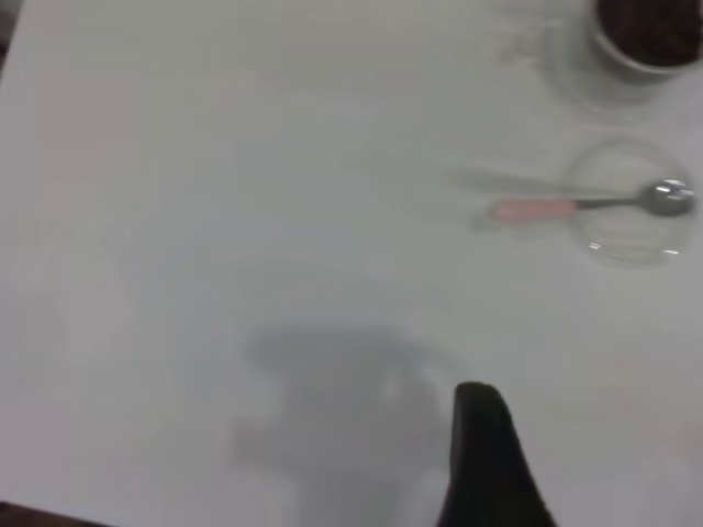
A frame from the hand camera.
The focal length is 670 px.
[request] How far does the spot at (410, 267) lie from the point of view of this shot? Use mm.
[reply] Around 455 millimeters.
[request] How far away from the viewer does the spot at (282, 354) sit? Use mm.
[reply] Around 449 millimeters.
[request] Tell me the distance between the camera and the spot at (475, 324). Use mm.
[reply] Around 448 millimeters.
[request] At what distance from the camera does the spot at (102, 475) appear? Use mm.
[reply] Around 442 millimeters.
